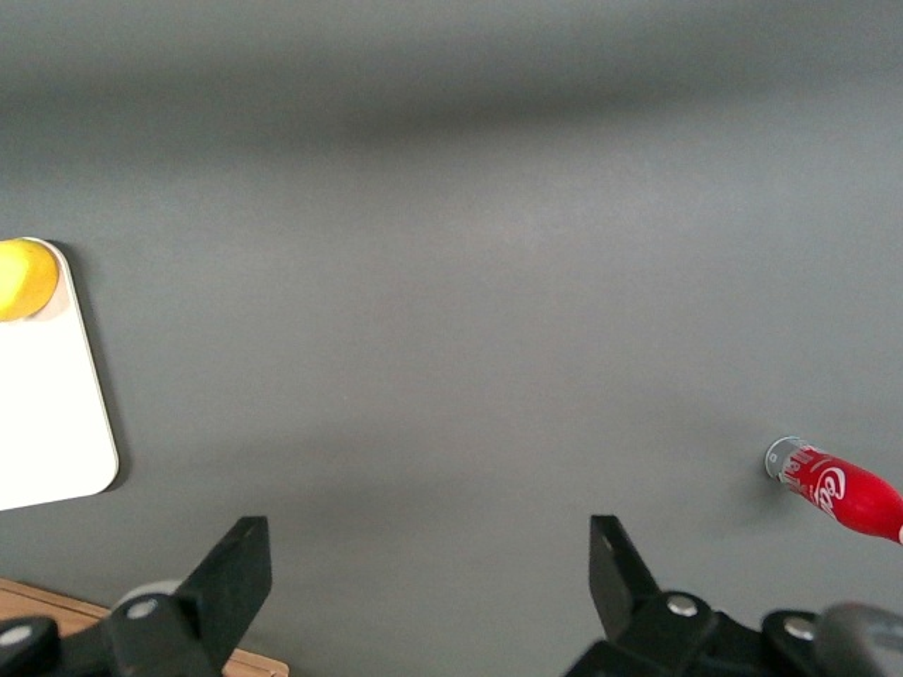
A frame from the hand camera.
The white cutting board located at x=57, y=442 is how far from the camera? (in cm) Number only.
55.3
